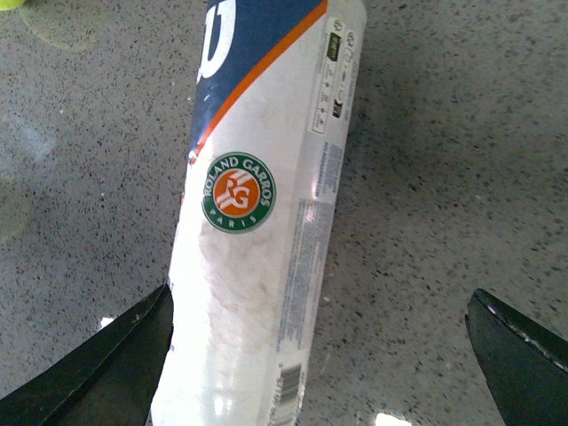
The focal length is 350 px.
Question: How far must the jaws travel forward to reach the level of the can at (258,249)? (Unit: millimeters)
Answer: 34 millimeters

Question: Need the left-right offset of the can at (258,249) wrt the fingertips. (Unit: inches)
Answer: left by 0.7 inches

